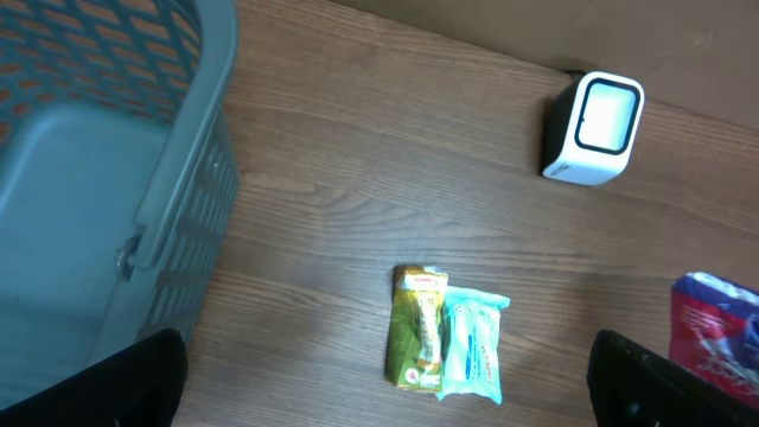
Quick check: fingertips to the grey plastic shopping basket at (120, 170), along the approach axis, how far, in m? Approx. 0.331 m.
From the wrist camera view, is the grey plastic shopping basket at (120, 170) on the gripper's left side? Yes.
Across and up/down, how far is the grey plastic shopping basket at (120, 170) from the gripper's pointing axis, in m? 0.290 m left / 0.071 m down.
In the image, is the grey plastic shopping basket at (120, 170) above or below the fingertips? Above.
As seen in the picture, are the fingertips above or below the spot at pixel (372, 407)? Above.
